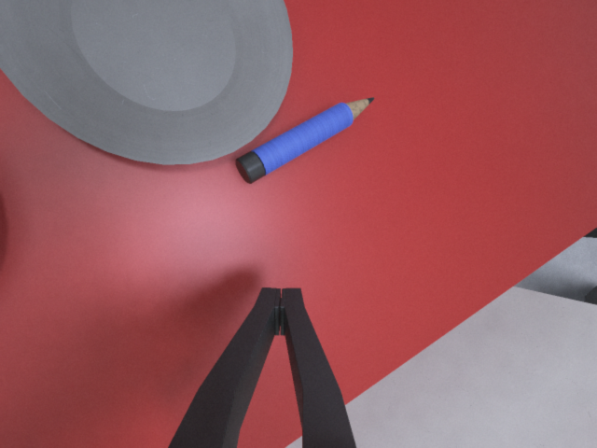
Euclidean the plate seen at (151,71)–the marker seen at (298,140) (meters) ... 0.096
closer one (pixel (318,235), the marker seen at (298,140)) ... marker seen at (298,140)
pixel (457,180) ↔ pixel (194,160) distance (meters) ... 0.249
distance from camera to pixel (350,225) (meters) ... 0.242
